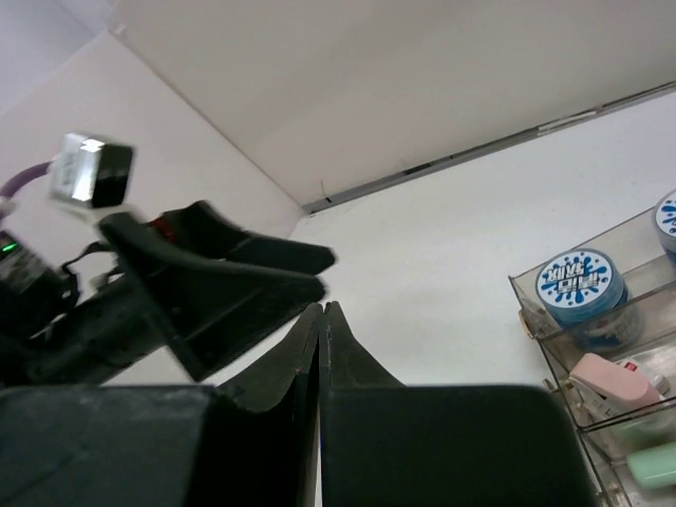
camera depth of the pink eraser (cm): 29.4
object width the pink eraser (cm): 2.5
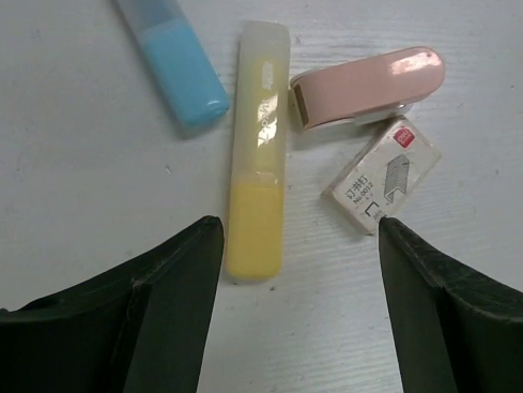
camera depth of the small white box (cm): 19.7
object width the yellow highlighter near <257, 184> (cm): 2.3
